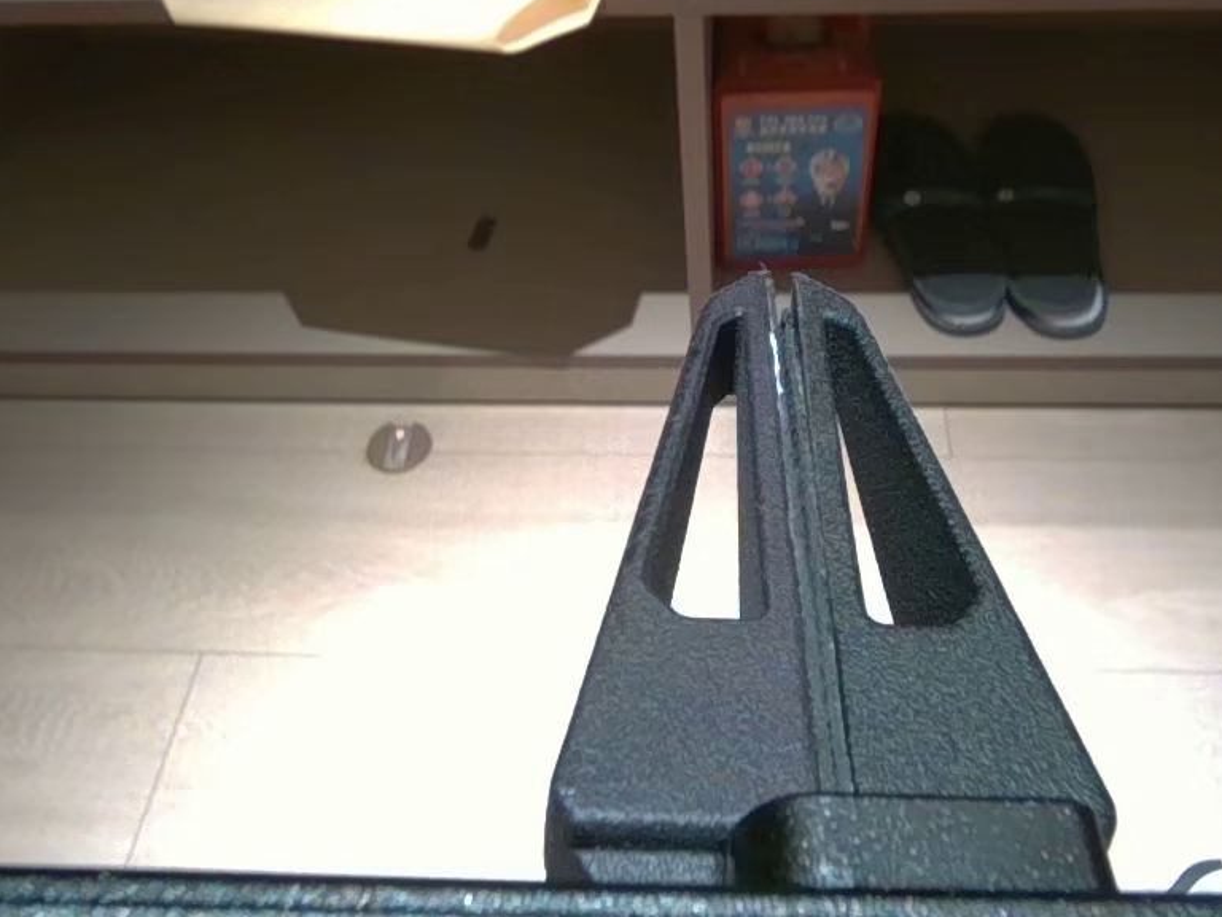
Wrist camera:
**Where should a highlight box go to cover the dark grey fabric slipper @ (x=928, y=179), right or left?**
Right

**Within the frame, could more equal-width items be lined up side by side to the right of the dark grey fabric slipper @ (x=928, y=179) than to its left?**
No

